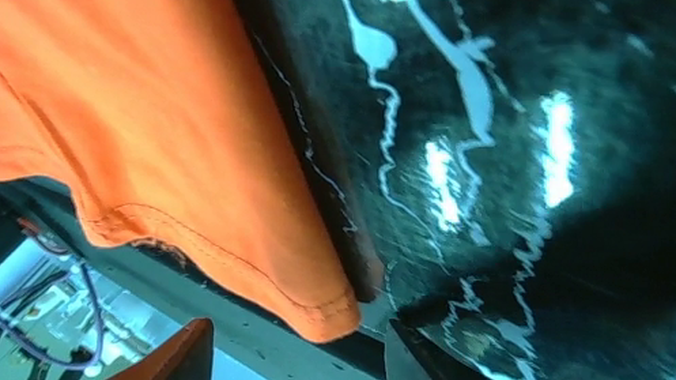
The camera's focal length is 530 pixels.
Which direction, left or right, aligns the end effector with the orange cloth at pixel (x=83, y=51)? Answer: Left
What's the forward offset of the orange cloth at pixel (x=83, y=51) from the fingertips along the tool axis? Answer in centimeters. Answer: Approximately 2.8 cm
